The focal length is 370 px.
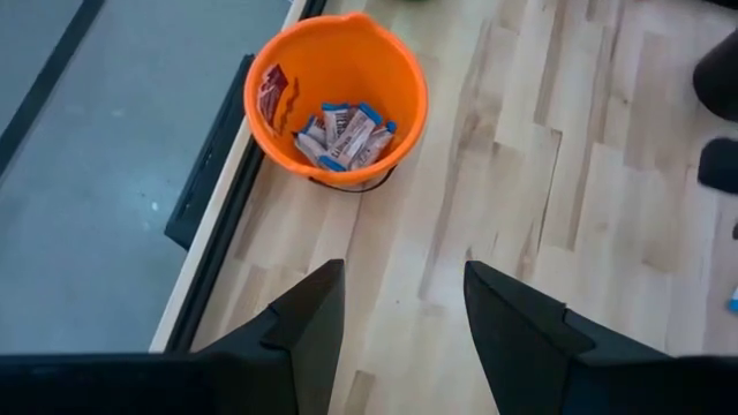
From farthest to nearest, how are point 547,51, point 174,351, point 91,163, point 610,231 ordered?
point 91,163, point 547,51, point 610,231, point 174,351

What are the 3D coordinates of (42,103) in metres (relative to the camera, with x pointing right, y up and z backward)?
(-1.186, 0.389, -1.328)

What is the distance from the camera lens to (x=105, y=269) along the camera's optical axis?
48.01 inches

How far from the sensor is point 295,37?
1.182ft

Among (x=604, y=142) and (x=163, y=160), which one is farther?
(x=163, y=160)

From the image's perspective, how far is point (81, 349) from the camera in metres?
1.164

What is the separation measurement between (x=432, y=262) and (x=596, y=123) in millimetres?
299

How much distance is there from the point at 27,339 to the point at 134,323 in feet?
1.065

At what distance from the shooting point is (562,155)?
493 mm

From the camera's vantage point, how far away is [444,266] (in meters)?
0.452

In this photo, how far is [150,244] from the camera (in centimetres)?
124.4

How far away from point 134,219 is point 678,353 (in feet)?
4.719

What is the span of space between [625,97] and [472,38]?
0.229m

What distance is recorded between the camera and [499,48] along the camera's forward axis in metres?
0.521

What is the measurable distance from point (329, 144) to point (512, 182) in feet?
0.783

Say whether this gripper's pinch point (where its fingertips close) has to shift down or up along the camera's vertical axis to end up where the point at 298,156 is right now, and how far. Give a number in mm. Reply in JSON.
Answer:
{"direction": "up", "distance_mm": 82}

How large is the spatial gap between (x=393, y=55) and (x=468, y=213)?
211 millimetres

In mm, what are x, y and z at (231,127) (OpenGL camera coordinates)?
(-305, 182, -806)

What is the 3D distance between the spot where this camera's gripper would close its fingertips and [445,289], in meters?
0.354

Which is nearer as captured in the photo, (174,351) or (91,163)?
(174,351)

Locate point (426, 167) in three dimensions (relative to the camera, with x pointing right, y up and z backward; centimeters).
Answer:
(6.9, 5.6, -47.7)

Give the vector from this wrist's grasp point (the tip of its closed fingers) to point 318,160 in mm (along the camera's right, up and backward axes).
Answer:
(-71, 76, -316)

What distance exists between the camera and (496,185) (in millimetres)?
478

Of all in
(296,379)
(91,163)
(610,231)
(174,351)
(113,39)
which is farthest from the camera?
(113,39)

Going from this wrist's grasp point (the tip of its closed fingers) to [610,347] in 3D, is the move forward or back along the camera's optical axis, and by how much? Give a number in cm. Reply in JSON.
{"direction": "back", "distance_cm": 5.0}

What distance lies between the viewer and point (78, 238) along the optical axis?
1.236 meters

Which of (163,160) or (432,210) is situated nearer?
(432,210)
